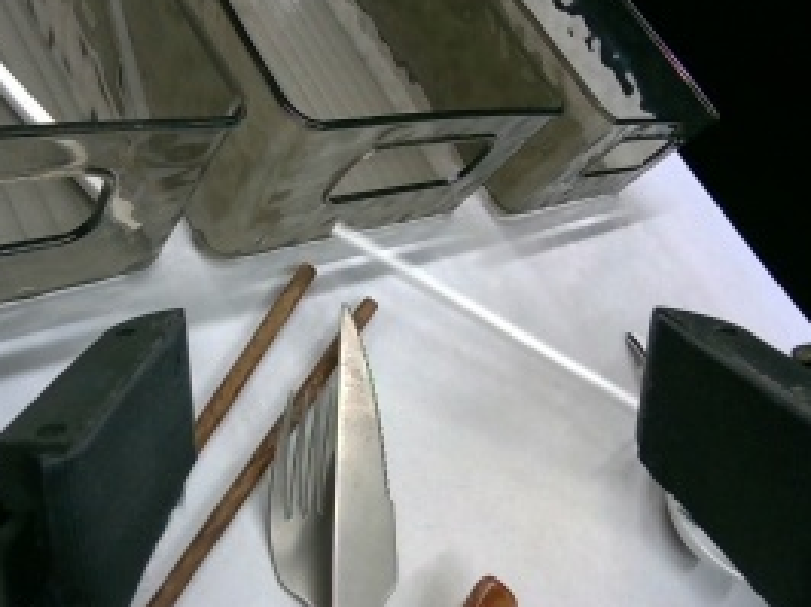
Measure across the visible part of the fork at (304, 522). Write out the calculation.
Physical size ≈ 1.9 cm
Edges: (269, 521), (330, 523)
Size in pixels = √((330 − 269)² + (523 − 521)²) = 61 px
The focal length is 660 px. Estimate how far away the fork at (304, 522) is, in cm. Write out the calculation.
Depth = focal length × physical size ÷ size in pixels = 660 × 1.9 ÷ 61 = 20.6 cm
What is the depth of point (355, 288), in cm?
27.5
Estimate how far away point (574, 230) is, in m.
0.40
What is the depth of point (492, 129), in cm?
26.4
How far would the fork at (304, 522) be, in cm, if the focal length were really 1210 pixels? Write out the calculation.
Depth = focal length × physical size ÷ size in pixels = 1210 × 1.9 ÷ 61 = 37.7 cm
